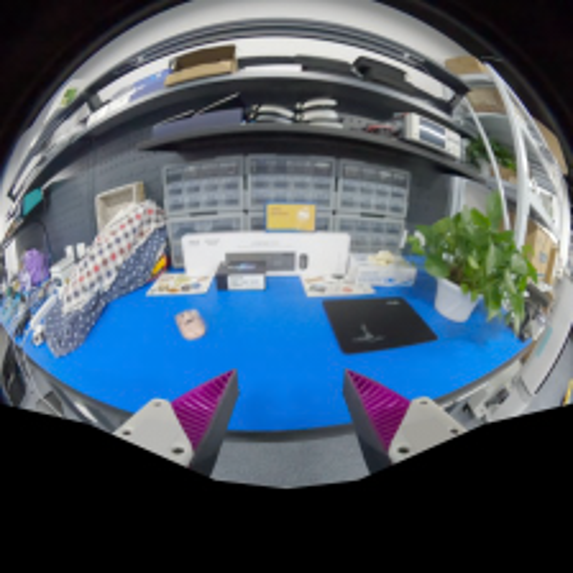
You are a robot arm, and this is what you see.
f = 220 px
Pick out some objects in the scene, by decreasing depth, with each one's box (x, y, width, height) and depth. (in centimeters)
cardboard box: [95, 182, 51, 51]; 73.4 cm
white keyboard box: [182, 230, 168, 46]; 69.6 cm
clear plastic drawer cabinet: [164, 156, 79, 61]; 64.3 cm
yellow box: [266, 205, 49, 28]; 63.9 cm
small black box: [215, 261, 51, 28]; 61.5 cm
checkered fabric: [61, 200, 105, 115]; 55.6 cm
black mouse pad: [322, 297, 115, 56]; 50.0 cm
pink computer mouse: [177, 310, 30, 30]; 46.4 cm

